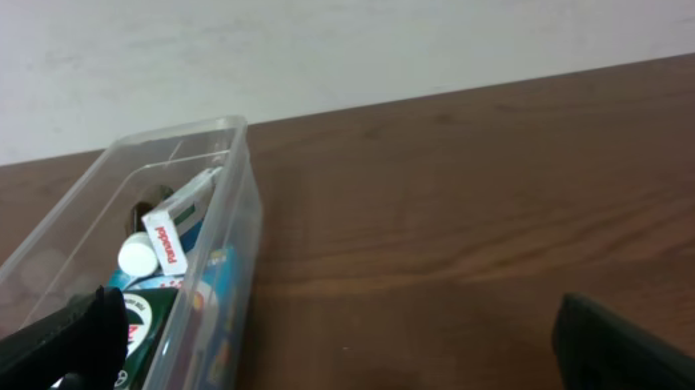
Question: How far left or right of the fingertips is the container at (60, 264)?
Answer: Left 19.7 centimeters.

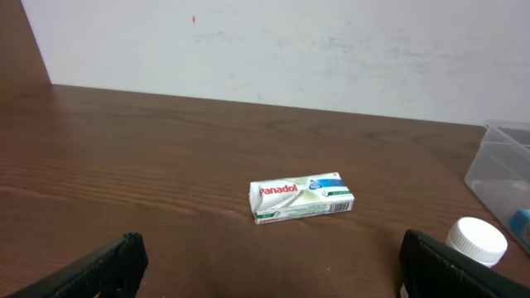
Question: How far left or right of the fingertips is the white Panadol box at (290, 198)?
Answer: Right 2.7 centimeters.

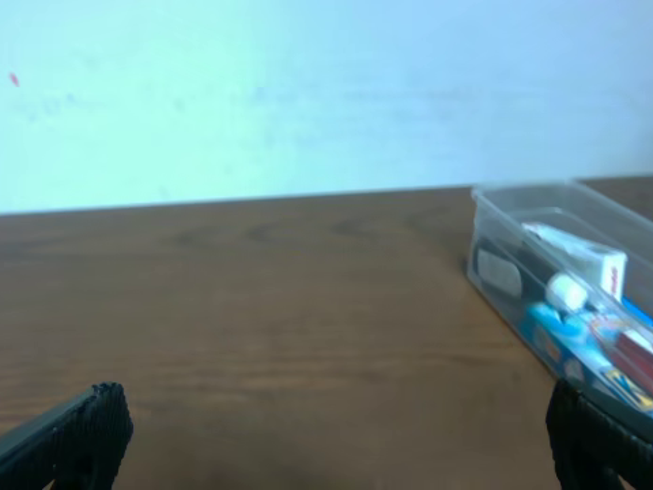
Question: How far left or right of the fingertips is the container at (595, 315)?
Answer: Right 21.8 centimeters.

